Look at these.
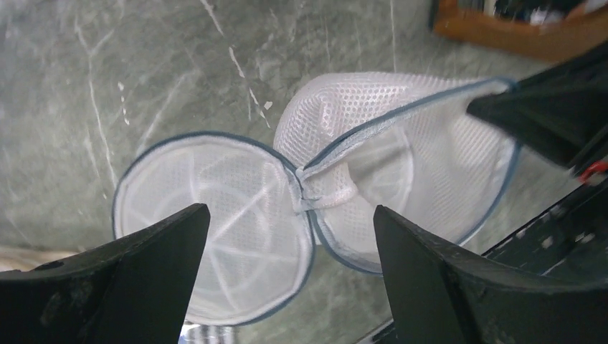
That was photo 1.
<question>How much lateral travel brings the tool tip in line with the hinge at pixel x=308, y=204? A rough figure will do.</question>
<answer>1 cm to the right.</answer>
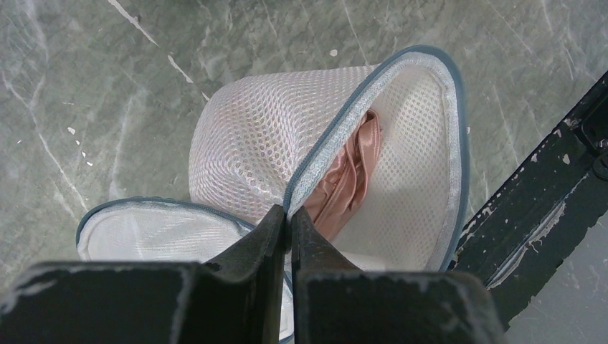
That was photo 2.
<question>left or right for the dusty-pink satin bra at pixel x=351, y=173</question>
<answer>Right.</answer>
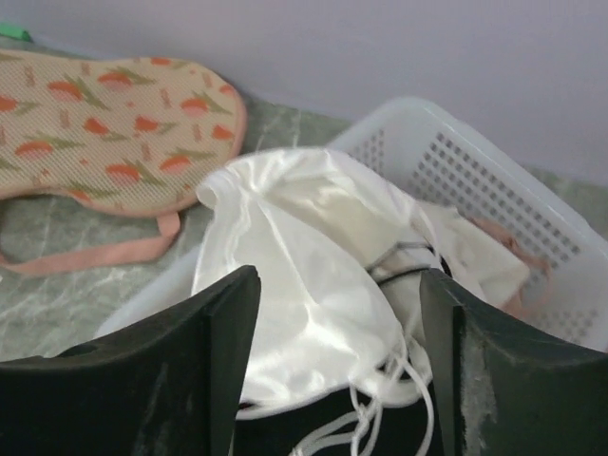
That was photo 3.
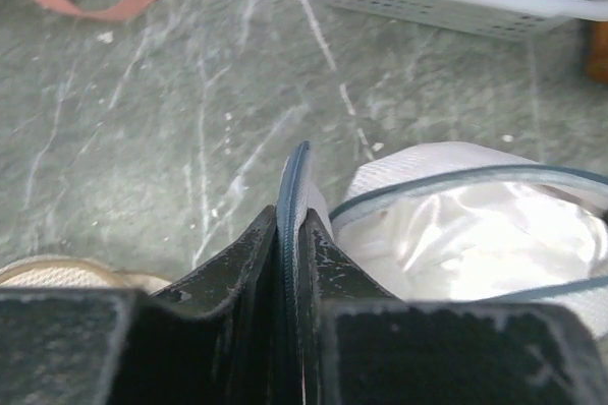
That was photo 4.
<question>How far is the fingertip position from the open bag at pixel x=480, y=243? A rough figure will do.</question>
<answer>~16 cm.</answer>
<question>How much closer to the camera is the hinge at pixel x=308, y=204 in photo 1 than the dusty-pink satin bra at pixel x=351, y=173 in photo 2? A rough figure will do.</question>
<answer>3 cm.</answer>
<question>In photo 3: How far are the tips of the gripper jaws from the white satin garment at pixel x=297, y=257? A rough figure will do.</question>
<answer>~12 cm.</answer>
